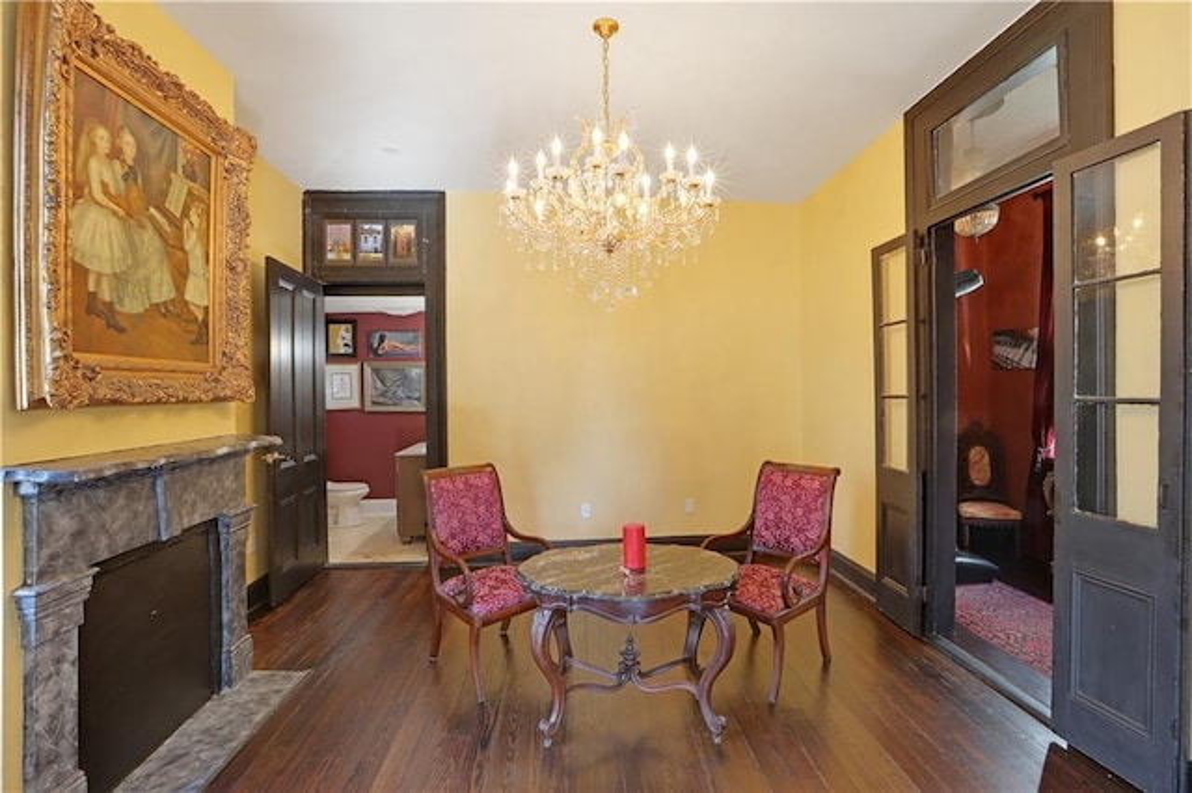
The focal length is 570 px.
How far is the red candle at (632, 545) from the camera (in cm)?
244.7
